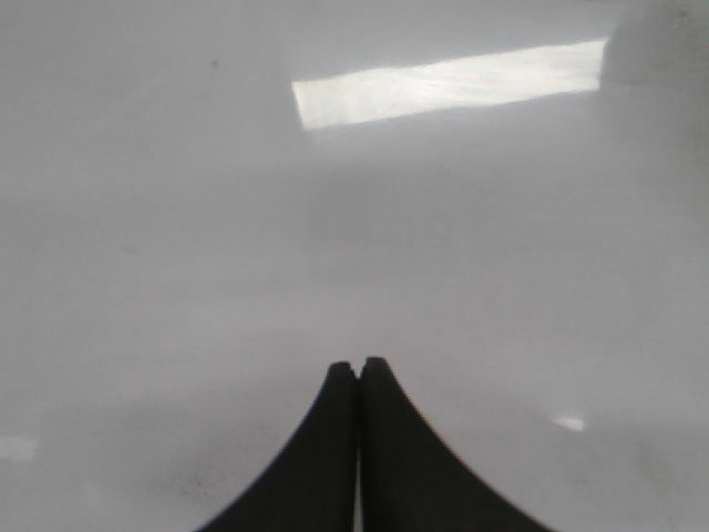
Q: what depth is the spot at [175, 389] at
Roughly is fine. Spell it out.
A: eighteen centimetres
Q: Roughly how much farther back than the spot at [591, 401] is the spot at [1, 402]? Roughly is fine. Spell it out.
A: three centimetres
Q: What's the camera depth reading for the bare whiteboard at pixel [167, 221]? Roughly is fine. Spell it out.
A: eighteen centimetres
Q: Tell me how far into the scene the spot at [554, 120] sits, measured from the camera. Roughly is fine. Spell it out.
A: seventeen centimetres
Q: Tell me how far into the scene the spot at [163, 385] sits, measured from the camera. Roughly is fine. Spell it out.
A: eighteen centimetres
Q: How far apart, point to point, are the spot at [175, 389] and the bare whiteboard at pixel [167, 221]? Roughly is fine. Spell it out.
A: six centimetres
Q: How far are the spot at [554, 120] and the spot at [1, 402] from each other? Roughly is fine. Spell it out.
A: twenty centimetres
